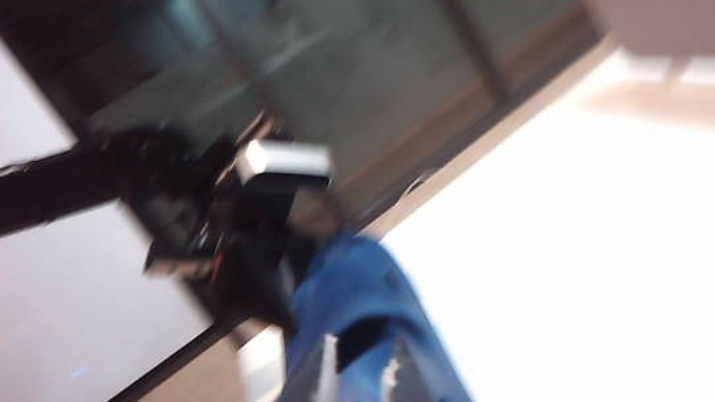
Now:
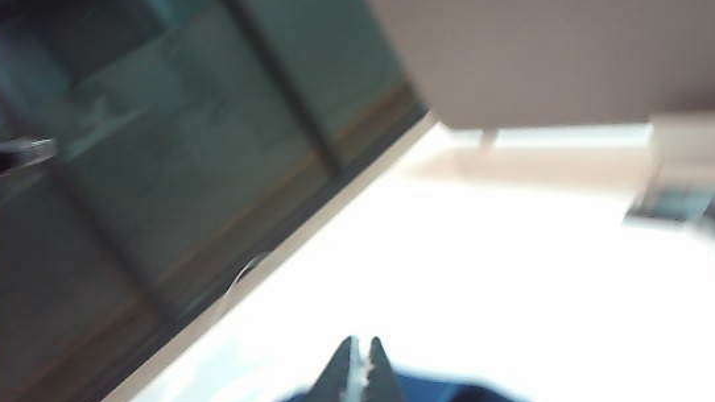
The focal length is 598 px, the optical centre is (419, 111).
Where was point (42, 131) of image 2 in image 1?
[244, 47]
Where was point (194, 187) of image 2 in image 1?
[371, 105]
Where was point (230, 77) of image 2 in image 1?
[404, 0]
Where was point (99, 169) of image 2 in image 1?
[291, 83]
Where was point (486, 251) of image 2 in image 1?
[664, 192]
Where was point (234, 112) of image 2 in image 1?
[407, 35]
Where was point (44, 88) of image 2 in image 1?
[246, 9]
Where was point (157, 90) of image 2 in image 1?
[340, 12]
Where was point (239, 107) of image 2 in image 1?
[412, 30]
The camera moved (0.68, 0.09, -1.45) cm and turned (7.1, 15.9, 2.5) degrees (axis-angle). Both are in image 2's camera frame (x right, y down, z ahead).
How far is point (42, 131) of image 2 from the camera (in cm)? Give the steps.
Match in image 1: (244, 47)
Lens distortion: small
Without the rotation = (244, 47) rotated by (-7.1, -15.9, -2.5) degrees = (42, 131)
Shift in x = 42 − 42 = 0 px, too small to triangulate
Estimated depth ≈ 256.8 cm
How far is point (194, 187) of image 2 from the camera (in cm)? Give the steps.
Match in image 1: (371, 105)
Lens distortion: small
Without the rotation = (371, 105) rotated by (-7.1, -15.9, -2.5) degrees = (196, 188)
Shift in x = 196 − 194 = 2 px, too small to triangulate
Estimated depth ≈ 291.0 cm
